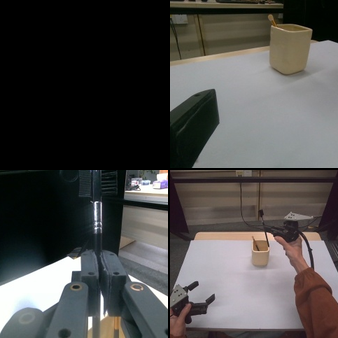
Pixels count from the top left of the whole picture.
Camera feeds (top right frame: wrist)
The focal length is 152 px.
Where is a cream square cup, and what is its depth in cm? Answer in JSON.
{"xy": [290, 49], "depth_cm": 34.9}
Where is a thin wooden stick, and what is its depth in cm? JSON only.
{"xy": [272, 19], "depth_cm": 36.8}
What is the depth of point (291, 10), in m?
1.406
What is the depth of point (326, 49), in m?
0.609
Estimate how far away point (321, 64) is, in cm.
46.7
